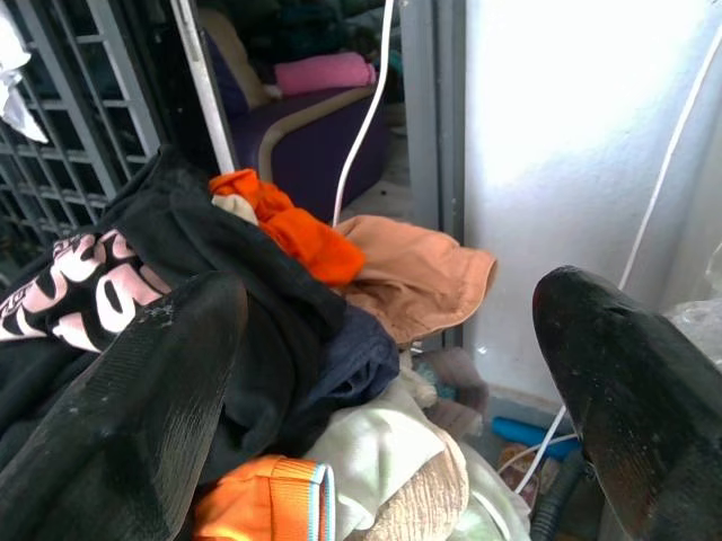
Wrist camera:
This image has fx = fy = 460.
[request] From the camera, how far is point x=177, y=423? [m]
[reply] 0.068 m
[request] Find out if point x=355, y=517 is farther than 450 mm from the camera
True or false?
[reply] false
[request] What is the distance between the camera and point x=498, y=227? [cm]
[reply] 79.6 cm
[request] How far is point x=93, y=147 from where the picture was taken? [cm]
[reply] 105.8 cm
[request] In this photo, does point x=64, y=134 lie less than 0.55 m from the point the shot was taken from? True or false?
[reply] false
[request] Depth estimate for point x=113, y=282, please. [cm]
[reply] 25.0 cm
